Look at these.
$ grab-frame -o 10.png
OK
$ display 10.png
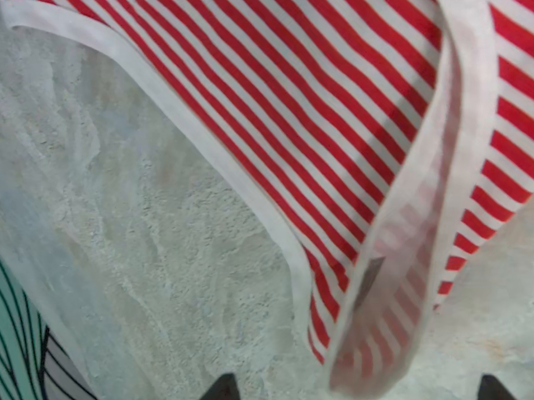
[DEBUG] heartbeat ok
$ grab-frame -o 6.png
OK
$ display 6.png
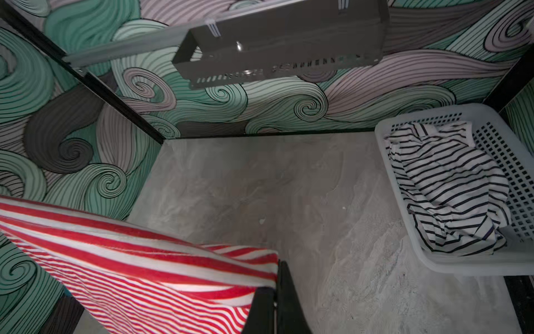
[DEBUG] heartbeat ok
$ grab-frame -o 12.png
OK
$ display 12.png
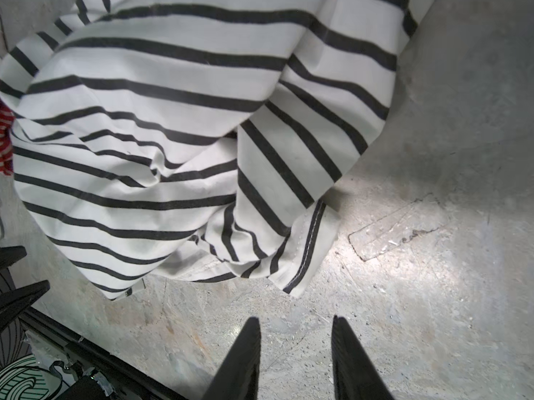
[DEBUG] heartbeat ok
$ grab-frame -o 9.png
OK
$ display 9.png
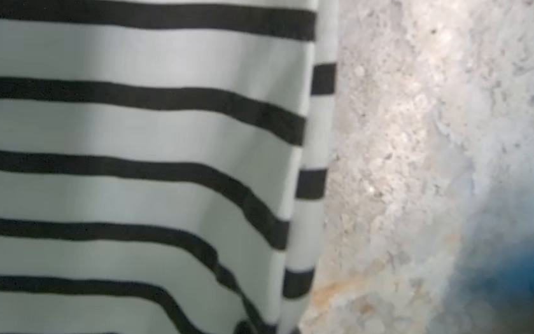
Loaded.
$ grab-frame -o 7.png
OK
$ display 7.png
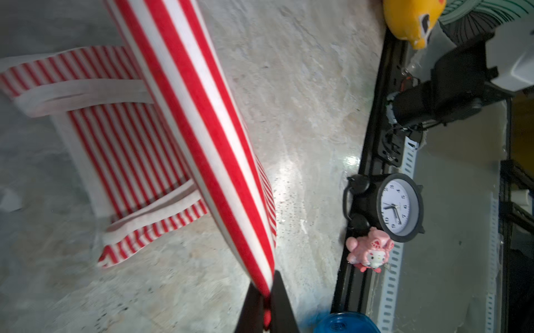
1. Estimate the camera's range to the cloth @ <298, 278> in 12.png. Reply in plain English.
From the lens, the cloth @ <298, 278> in 12.png is about 152 millimeters away.
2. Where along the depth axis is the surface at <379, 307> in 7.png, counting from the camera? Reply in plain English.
The range from the camera to the surface at <379, 307> in 7.png is 319 millimeters.
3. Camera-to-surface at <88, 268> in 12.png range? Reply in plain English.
The camera sees the surface at <88, 268> in 12.png at a depth of 199 millimeters.
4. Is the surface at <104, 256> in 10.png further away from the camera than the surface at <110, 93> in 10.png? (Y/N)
Y
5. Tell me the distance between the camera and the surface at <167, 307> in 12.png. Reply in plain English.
The camera sees the surface at <167, 307> in 12.png at a depth of 276 millimeters.
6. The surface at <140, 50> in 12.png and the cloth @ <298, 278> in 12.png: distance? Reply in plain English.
As the crow flies, the surface at <140, 50> in 12.png to the cloth @ <298, 278> in 12.png is 139 millimeters.
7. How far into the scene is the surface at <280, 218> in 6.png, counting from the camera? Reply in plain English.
Measured from the camera, the surface at <280, 218> in 6.png is 575 millimeters away.
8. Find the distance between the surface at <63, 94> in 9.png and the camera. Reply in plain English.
From the lens, the surface at <63, 94> in 9.png is about 102 millimeters away.
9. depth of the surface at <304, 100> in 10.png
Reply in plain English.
Looking through the camera, the surface at <304, 100> in 10.png is about 154 millimeters away.
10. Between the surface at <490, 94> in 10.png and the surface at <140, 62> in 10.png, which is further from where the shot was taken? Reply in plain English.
Between the surface at <140, 62> in 10.png and the surface at <490, 94> in 10.png, the one lying at greater depth is the surface at <140, 62> in 10.png.
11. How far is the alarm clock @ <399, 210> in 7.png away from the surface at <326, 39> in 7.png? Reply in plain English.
The distance of the alarm clock @ <399, 210> in 7.png from the surface at <326, 39> in 7.png is about 305 millimeters.
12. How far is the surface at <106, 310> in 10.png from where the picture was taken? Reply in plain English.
The photo places the surface at <106, 310> in 10.png at a depth of 304 millimeters.
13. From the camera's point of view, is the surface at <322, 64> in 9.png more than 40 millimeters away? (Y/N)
Y
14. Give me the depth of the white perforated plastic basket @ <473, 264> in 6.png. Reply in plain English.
The white perforated plastic basket @ <473, 264> in 6.png has a depth from the camera of 339 millimeters.
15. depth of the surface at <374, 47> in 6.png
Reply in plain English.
As far as I can tell, the surface at <374, 47> in 6.png is 320 millimeters from the camera.
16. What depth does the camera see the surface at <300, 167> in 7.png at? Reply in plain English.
Relative to the camera, the surface at <300, 167> in 7.png sits at a depth of 289 millimeters.
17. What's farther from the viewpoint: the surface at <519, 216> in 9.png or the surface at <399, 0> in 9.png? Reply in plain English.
Of the surface at <519, 216> in 9.png and the surface at <399, 0> in 9.png, the one with the larger depth is the surface at <519, 216> in 9.png.
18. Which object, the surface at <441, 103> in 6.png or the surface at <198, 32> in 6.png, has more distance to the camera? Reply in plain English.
Measured from the camera, the farther of the surface at <441, 103> in 6.png and the surface at <198, 32> in 6.png is the surface at <441, 103> in 6.png.
